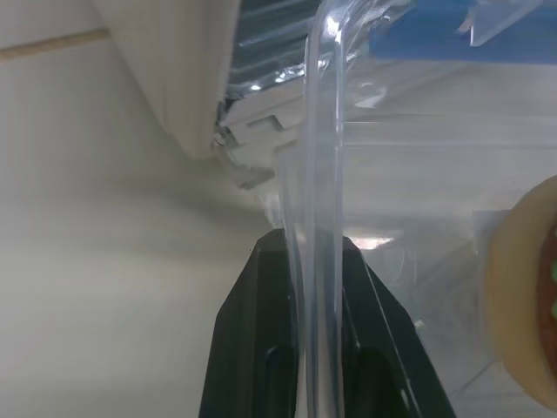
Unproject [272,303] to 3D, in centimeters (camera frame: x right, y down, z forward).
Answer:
(-0.1, 1.7, 6.4)

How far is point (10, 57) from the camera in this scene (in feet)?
0.526

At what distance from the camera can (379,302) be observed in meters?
0.067

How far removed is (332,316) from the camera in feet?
0.218

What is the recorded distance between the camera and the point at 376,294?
69 mm

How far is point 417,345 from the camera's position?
0.060 m

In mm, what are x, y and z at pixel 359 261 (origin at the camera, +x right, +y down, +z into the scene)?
(18, 11, 75)

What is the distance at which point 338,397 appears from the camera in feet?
0.213

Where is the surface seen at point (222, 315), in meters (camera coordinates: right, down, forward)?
(-0.011, 0.020, 0.066)

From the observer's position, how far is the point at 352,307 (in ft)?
0.216

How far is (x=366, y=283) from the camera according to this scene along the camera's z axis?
0.071m

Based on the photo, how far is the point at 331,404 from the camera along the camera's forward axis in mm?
66
